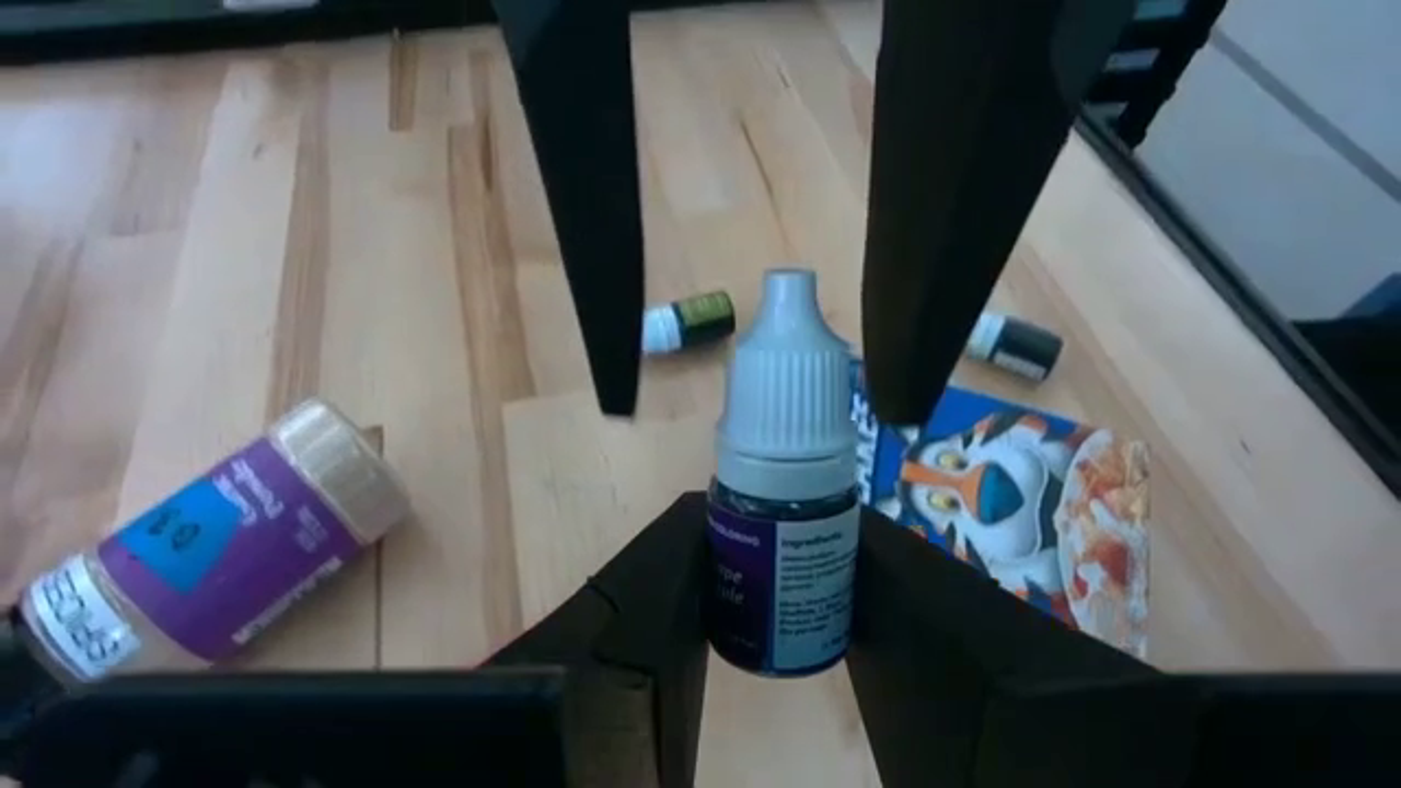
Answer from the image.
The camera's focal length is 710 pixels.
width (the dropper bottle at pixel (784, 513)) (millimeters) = 16
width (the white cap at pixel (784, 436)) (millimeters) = 14
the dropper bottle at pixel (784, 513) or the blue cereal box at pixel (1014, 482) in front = dropper bottle
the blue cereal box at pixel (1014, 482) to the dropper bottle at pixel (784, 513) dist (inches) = 6.1
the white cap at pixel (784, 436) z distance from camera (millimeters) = 79
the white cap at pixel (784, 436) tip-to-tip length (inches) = 1.0
